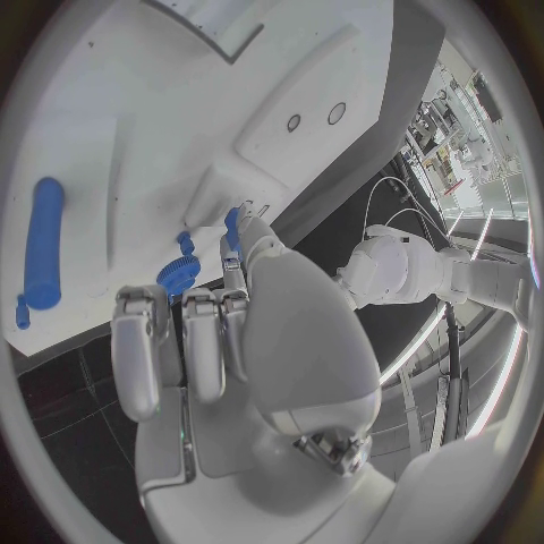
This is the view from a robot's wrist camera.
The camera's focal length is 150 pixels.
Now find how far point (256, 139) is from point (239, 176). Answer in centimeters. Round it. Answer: Roughly 3 cm.
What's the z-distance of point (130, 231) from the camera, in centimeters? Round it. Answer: Roughly 8 cm.
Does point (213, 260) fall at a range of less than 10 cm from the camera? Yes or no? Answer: No.
